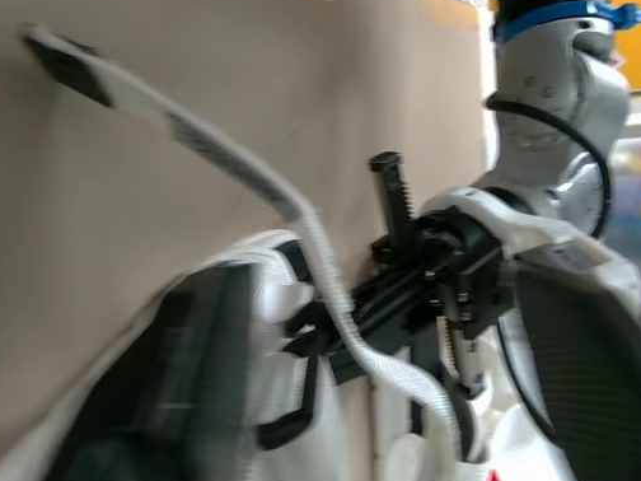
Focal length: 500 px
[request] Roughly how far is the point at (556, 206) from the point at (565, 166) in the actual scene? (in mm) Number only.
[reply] 20
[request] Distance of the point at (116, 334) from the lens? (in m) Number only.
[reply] 0.146
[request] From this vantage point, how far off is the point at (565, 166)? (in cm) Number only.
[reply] 23.5
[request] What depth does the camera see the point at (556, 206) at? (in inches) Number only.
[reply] 9.2
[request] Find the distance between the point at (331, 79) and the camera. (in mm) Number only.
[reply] 278
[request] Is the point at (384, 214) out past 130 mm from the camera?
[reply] yes
